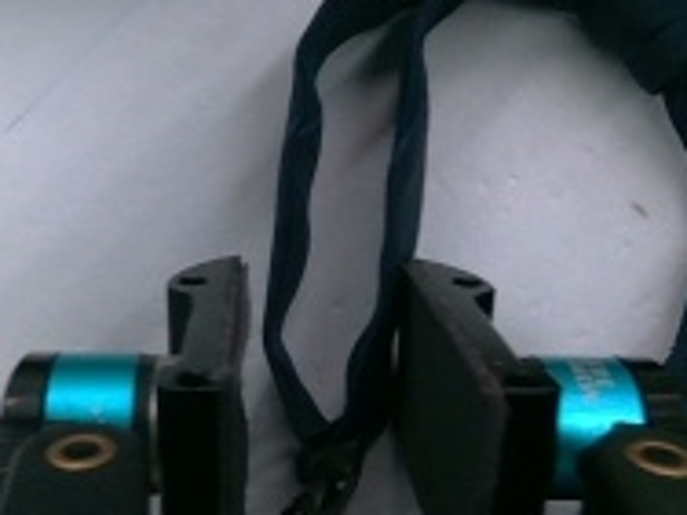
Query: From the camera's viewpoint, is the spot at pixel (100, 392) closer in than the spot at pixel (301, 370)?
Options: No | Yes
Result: Yes
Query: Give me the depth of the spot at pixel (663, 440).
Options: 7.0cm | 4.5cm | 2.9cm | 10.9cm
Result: 7.0cm
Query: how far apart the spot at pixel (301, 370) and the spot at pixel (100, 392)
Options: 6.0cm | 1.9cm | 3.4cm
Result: 3.4cm
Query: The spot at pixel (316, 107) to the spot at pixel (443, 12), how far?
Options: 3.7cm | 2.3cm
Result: 2.3cm
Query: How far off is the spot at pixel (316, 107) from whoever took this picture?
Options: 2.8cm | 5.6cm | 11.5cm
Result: 11.5cm
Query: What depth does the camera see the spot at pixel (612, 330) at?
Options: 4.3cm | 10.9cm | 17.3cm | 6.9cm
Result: 10.9cm
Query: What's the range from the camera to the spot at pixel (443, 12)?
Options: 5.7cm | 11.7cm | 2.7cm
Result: 11.7cm
